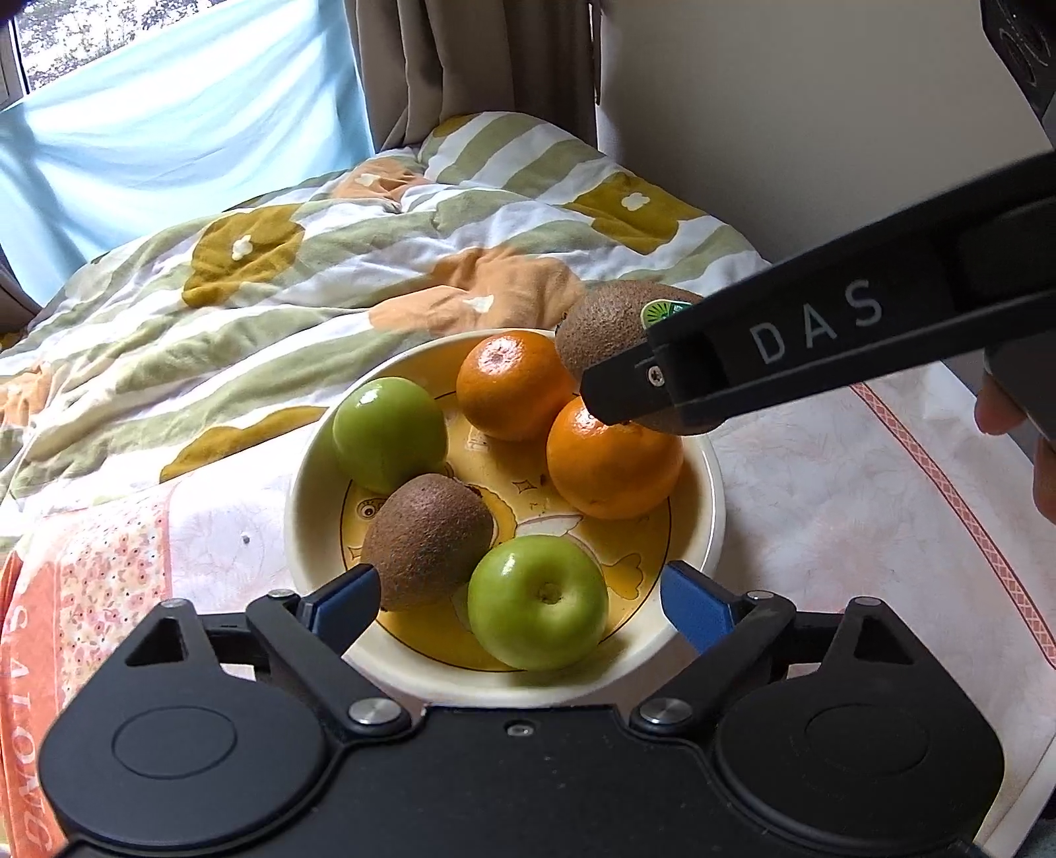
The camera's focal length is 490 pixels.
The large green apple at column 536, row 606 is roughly 50 millimetres across.
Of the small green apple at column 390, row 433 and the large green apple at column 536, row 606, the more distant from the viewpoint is the small green apple.
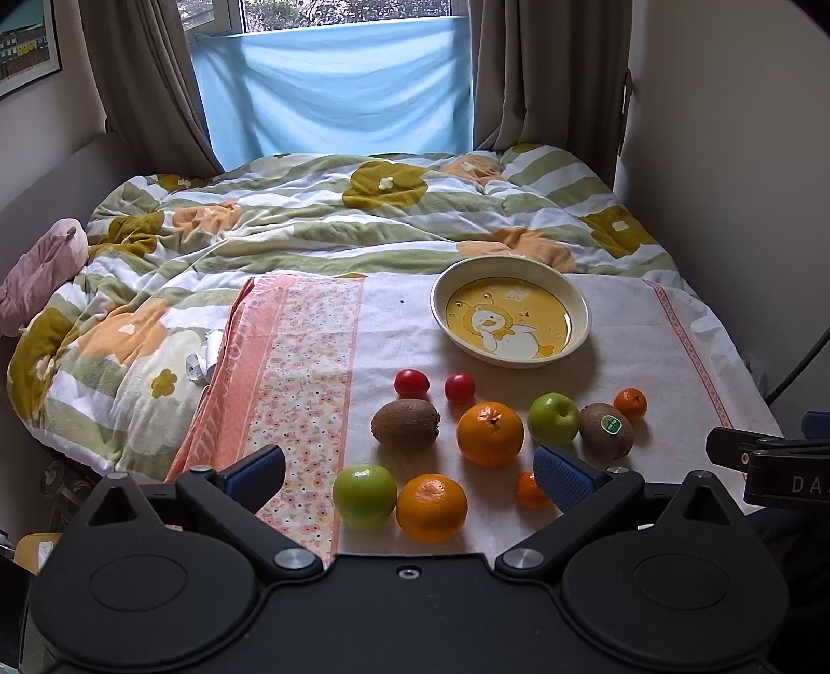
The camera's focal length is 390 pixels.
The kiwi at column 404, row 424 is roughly 62 millimetres across.
